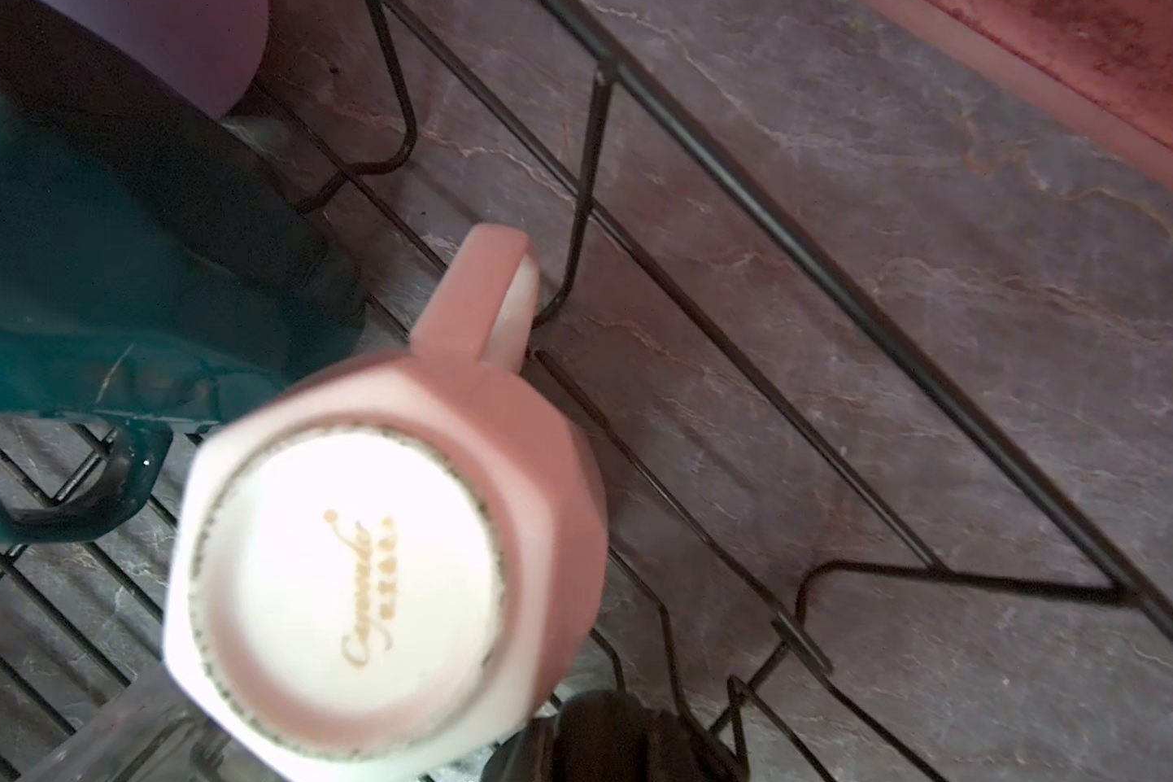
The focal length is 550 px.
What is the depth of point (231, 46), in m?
0.18
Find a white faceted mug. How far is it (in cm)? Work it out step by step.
Location: (395, 530)
Endpoints: (295, 387), (543, 700)
Size in the image = √((543 - 295)² + (700 - 387)²) = 399 px
True size ≈ 5.8 cm
Distance = focal length · true size / size in the image = 550 · 5.8 / 399 = 8.0 cm
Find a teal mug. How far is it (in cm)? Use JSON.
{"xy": [70, 259], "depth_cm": 9.6}
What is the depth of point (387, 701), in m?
0.08
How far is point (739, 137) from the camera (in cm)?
22.0
